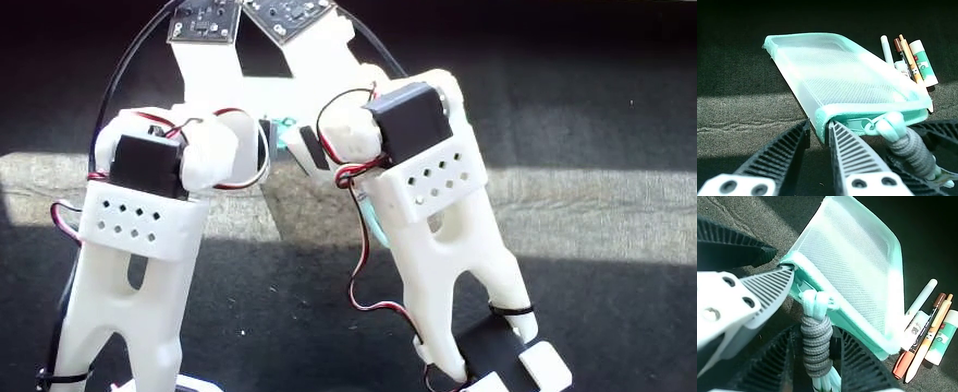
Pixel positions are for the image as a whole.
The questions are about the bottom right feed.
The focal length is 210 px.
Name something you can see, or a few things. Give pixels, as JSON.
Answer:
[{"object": "grey zipper cord", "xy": [816, 353]}]

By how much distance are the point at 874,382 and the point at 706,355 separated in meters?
0.069

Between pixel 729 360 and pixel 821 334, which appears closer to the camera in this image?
pixel 821 334

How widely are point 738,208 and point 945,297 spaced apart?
0.322 meters

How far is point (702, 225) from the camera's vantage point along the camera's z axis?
128mm

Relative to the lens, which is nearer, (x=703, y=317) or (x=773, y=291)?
(x=703, y=317)

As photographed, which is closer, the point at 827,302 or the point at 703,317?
the point at 703,317

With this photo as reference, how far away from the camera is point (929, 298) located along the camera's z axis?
31.5 centimetres

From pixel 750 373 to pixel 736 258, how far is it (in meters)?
0.098

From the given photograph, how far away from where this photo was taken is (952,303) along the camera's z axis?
31.8 centimetres

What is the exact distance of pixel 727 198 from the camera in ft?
0.999

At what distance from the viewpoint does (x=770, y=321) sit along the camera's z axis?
0.295 m

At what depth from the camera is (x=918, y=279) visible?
1.039ft

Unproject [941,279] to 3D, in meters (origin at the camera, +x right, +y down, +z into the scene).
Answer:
(0.170, -0.021, 0.320)

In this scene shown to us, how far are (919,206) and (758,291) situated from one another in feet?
0.997

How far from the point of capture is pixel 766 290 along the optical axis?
0.123 m

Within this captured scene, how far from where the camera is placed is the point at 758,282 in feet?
0.402

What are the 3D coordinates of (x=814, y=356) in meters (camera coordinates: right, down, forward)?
(-0.008, 0.039, 0.132)
